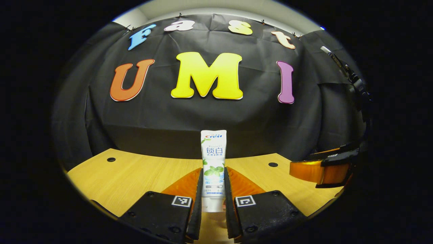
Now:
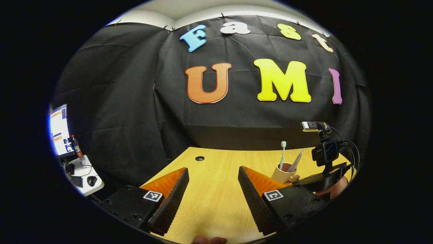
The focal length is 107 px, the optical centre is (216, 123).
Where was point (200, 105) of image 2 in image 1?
[117, 103]
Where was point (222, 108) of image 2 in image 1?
[135, 107]
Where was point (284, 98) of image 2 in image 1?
[203, 94]
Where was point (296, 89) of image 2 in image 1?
[222, 84]
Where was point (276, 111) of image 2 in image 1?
[191, 110]
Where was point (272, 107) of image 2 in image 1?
[187, 105]
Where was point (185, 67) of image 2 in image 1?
[117, 65]
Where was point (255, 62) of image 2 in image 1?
[177, 56]
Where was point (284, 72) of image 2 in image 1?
[209, 65]
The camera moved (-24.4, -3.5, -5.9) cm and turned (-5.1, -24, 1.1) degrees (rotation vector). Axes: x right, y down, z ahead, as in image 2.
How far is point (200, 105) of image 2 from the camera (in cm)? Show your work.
In image 1: (117, 103)
Lens distortion: too large to triangulate
Depth by eye ≈ 60.1 cm
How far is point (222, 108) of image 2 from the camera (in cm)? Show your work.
In image 1: (135, 107)
Lens distortion: too large to triangulate
Depth by eye ≈ 57.8 cm
